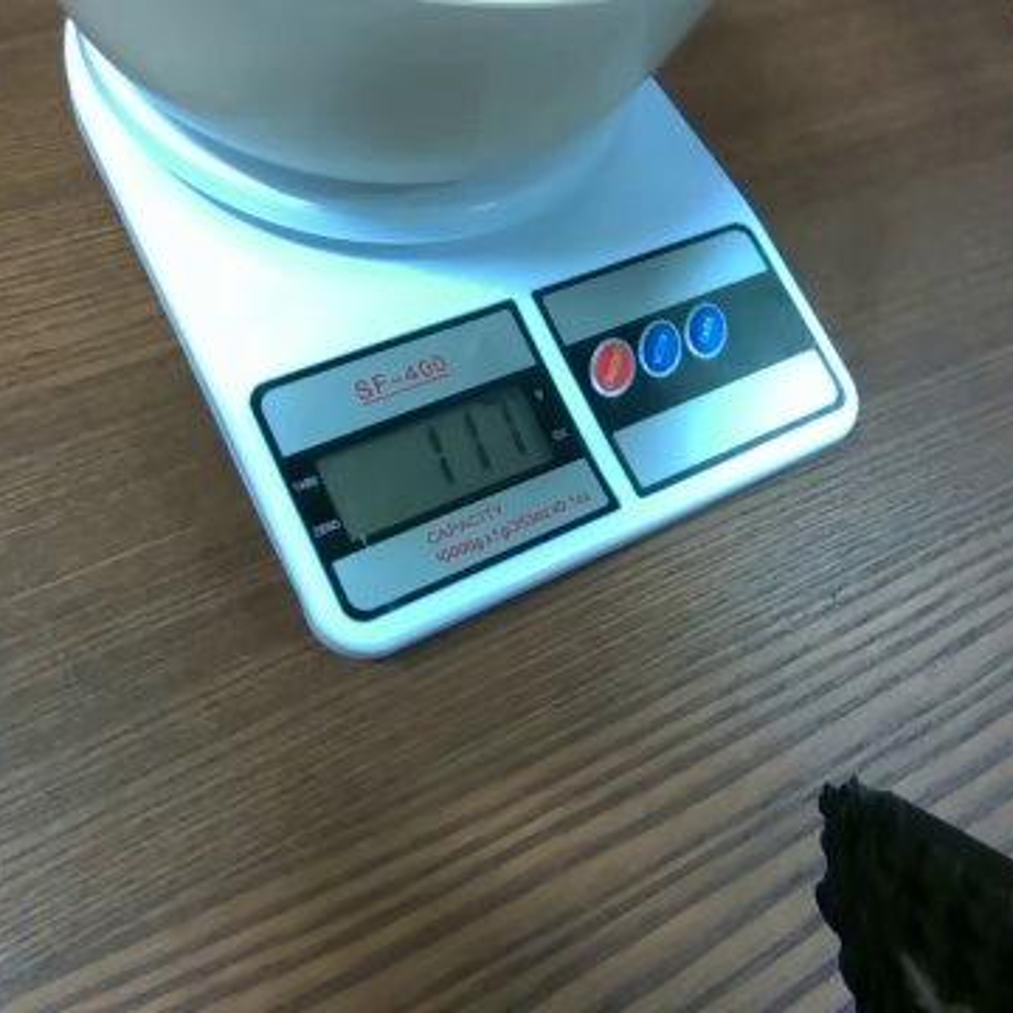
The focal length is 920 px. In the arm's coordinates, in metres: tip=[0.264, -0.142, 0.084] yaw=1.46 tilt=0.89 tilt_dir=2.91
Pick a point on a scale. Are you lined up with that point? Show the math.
Scale: at (513, 355)
Where the gripper would land if lowered vertically: (339, 873)
Error right in the picture ≈ 0.034 m
Error up in the picture ≈ 0.111 m
Picture right, in the arm's axes = (cos(yaw), sin(yaw)) = (cos(1.46), sin(1.46)) = (0.111, 0.994)
Picture up, in the arm's axes = (-sin(yaw), cos(yaw)) = (-0.994, 0.111)
Move = error right × picture right + error up × picture up = 0.034 × (0.111, 0.994) + 0.111 × (-0.994, 0.111) = (-0.107, 0.046) m
Target = tip + move = (0.264, -0.142) + (-0.107, 0.046) = (0.157, -0.096) m
Distance to move = √((-0.107)² + 0.046²) = 0.116 m
Lined up (within 0.02 m)? 0.116 ≥ 0.02, so no
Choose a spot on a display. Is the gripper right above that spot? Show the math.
Display: at (468, 446)
Where the gripper would land if lowered vertically: (339, 873)
Error right in the picture ≈ 0.023 m
Error up in the picture ≈ 0.088 m
Picture right, in the arm's axes = (cos(yaw), sin(yaw)) = (cos(1.46), sin(1.46)) = (0.111, 0.994)
Picture up, in the arm's axes = (-sin(yaw), cos(yaw)) = (-0.994, 0.111)
Move = error right × picture right + error up × picture up = 0.023 × (0.111, 0.994) + 0.088 × (-0.994, 0.111) = (-0.085, 0.033) m
Target = tip + move = (0.264, -0.142) + (-0.085, 0.033) = (0.179, -0.109) m
Distance to move = √((-0.085)² + 0.033²) = 0.091 m
Lined up (within 0.02 m)? 0.091 ≥ 0.02, so no
